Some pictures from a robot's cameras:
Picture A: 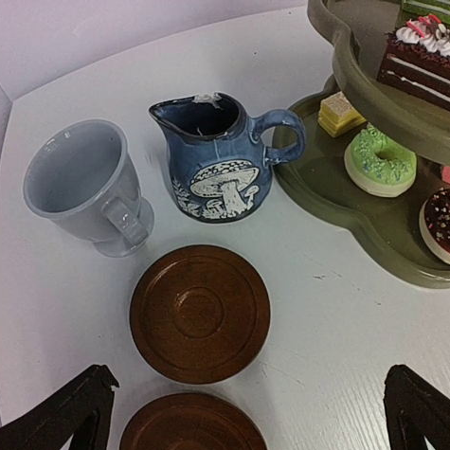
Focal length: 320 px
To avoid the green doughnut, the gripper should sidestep left.
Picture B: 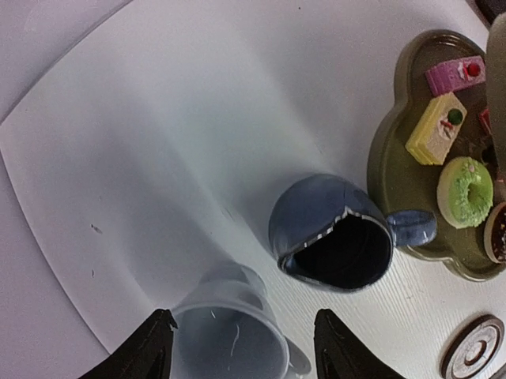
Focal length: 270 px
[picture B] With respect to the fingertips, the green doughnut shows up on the right side of the frame.
